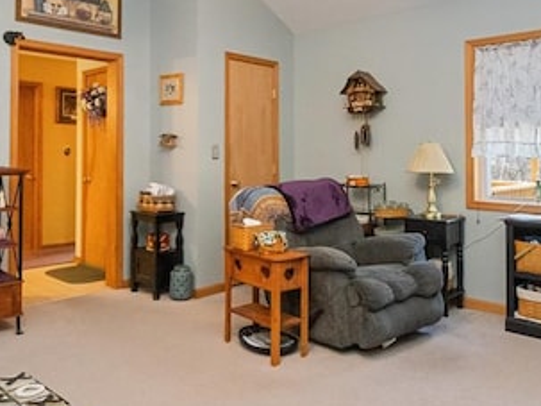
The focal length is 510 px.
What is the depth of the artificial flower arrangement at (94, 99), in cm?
511.7
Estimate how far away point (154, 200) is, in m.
4.480
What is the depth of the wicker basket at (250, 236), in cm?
323.6
